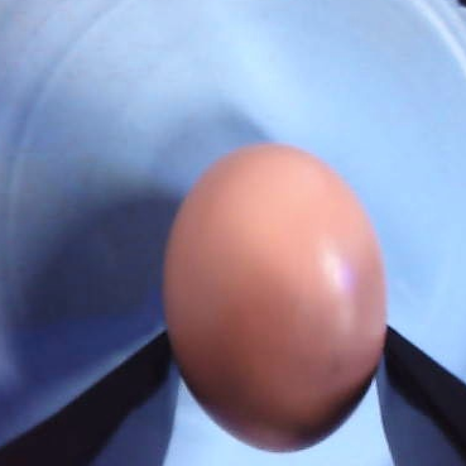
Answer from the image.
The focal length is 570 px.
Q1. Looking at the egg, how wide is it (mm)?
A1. roughly 42 millimeters

